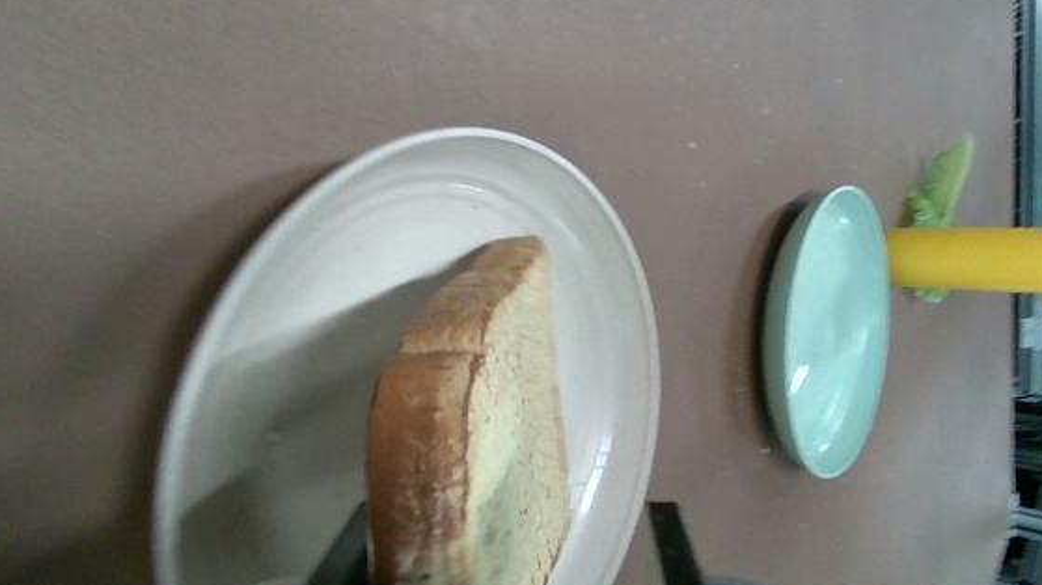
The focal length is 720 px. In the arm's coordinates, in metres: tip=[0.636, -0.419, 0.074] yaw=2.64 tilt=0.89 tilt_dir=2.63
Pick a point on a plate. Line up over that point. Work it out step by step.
Plate: pixel (263, 446)
Where the gripper would land: (513, 533)
Offset right in the image ≈ -0.024 m
Offset up in the image ≈ 0.013 m
Image right, in the arm's axes = (cos(yaw), sin(yaw)) = (cos(2.64), sin(2.64)) = (-0.877, 0.481)
Image up, in the arm's axes = (-sin(yaw), cos(yaw)) = (-0.481, -0.877)
Move = offset right · image right + offset up · image up = -0.024 · (-0.877, 0.481) + 0.013 · (-0.481, -0.877) = (0.015, -0.023) m
Goal = tip + move = (0.636, -0.419) + (0.015, -0.023) = (0.651, -0.442) m
Distance to move = √(0.015² + (-0.023)²) = 0.027 m
Lined up to begin with (within 0.02 m)? 0.027 ≥ 0.02, so no
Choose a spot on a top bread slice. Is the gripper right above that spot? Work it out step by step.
Top bread slice: pixel (466, 468)
Where the gripper would land: (513, 533)
Offset right in the image ≈ -0.033 m
Offset up in the image ≈ 0.031 m
Image right, in the arm's axes = (cos(yaw), sin(yaw)) = (cos(2.64), sin(2.64)) = (-0.877, 0.481)
Image up, in the arm's axes = (-sin(yaw), cos(yaw)) = (-0.481, -0.877)
Move = offset right · image right + offset up · image up = -0.033 · (-0.877, 0.481) + 0.031 · (-0.481, -0.877) = (0.014, -0.043) m
Goal = tip + move = (0.636, -0.419) + (0.014, -0.043) = (0.650, -0.462) m
Distance to move = √(0.014² + (-0.043)²) = 0.045 m
Lined up (within 0.02 m)? 0.045 ≥ 0.02, so no
